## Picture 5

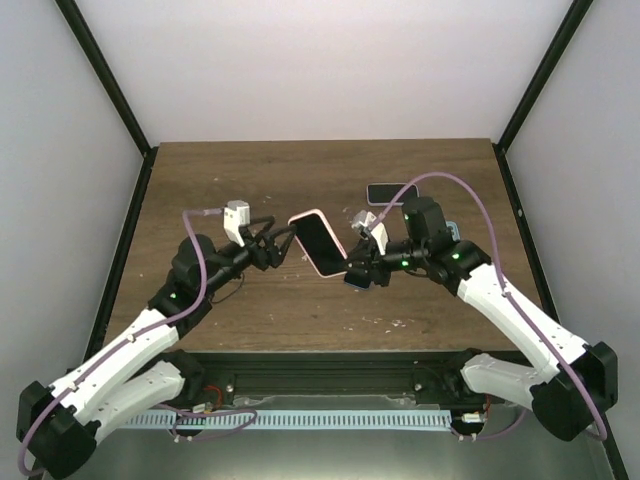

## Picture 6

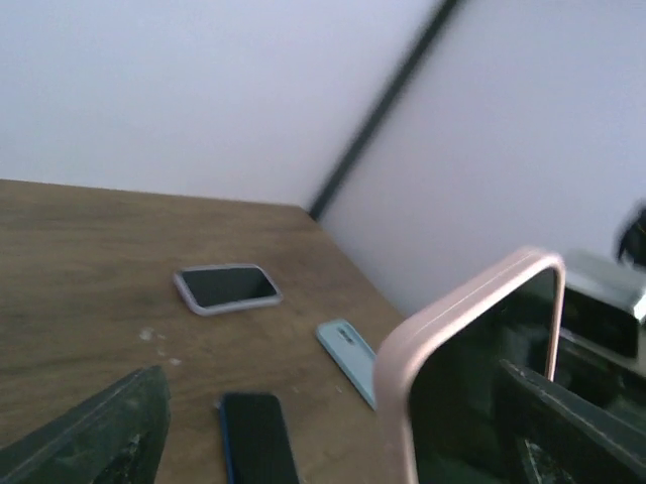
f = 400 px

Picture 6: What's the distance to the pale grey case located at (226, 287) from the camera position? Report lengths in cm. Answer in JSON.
{"result_cm": 55.8}

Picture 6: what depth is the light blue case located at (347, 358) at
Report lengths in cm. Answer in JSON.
{"result_cm": 59.1}

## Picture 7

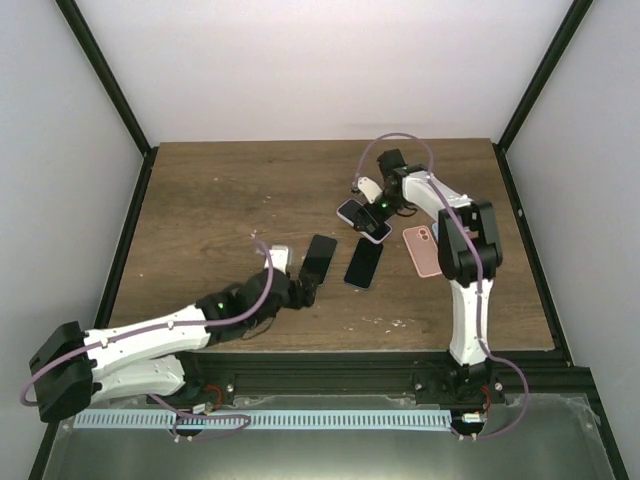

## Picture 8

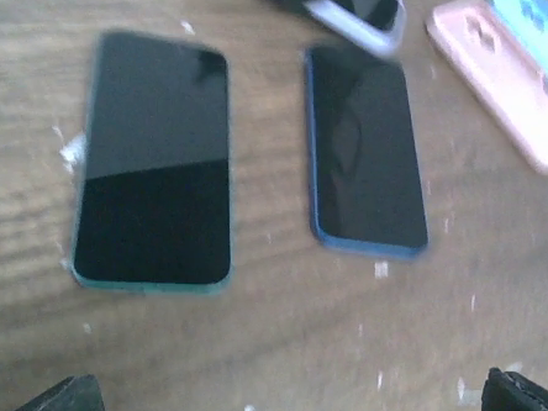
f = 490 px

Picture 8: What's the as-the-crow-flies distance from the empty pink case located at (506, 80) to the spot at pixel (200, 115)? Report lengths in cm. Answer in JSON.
{"result_cm": 26.4}

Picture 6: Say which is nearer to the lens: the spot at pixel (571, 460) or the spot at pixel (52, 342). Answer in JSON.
{"result": "spot at pixel (571, 460)"}

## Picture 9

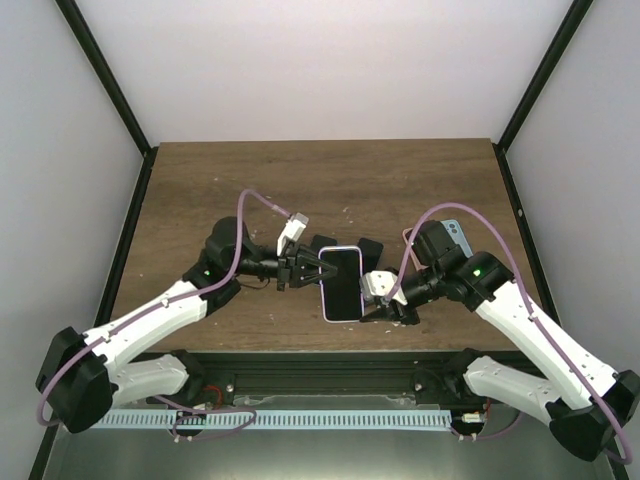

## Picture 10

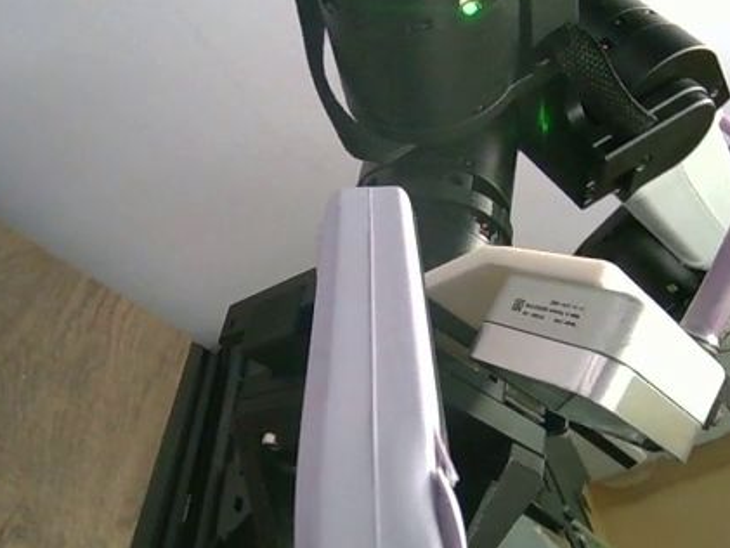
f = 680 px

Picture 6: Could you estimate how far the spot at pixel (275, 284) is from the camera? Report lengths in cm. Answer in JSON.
{"result_cm": 64.8}

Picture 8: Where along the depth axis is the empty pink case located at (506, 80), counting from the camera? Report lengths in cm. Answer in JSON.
{"result_cm": 38.6}

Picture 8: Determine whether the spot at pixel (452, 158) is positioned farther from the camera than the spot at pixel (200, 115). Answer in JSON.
{"result": true}

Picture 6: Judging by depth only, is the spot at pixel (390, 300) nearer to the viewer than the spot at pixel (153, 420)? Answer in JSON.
{"result": false}

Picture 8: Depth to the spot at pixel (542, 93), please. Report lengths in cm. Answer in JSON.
{"result_cm": 39.1}

